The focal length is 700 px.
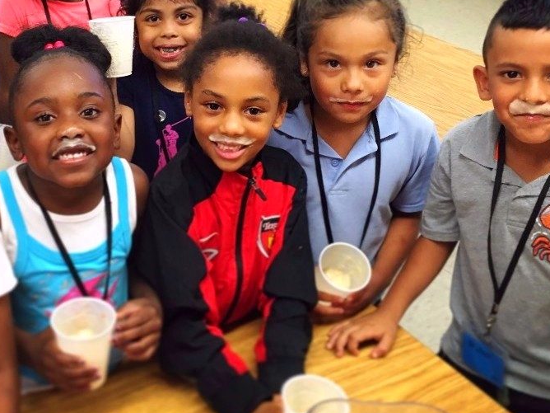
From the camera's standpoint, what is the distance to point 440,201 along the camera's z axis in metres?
1.40

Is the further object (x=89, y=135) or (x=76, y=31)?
(x=76, y=31)

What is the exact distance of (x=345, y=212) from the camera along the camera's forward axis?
4.81 ft

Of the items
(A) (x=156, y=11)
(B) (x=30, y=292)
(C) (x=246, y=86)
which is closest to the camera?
(B) (x=30, y=292)

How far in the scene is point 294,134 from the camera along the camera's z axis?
4.80 ft

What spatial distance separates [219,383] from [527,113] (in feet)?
2.22

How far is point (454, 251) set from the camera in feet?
5.03

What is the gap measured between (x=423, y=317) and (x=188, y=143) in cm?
136

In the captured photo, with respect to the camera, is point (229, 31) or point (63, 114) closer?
point (63, 114)

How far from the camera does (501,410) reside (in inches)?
41.5

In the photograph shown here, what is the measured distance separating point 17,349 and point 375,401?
481 millimetres

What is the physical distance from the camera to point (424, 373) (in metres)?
1.11

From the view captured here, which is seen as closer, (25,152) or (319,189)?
(25,152)

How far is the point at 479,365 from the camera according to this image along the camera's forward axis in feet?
4.57

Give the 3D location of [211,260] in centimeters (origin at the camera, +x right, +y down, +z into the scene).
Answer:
(-11, 9, 119)

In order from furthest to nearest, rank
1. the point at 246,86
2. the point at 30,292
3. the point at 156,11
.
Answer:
the point at 156,11 > the point at 246,86 > the point at 30,292

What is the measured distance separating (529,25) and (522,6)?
5 cm

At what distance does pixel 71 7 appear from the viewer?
6.50ft

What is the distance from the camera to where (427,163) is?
1.54 meters

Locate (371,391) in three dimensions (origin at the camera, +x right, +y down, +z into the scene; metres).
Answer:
(0.14, 0.27, 1.05)

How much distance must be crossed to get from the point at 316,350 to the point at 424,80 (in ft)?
5.24

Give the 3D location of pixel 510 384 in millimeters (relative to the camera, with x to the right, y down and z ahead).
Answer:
(460, 347, 1430)

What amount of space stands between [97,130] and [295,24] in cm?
68
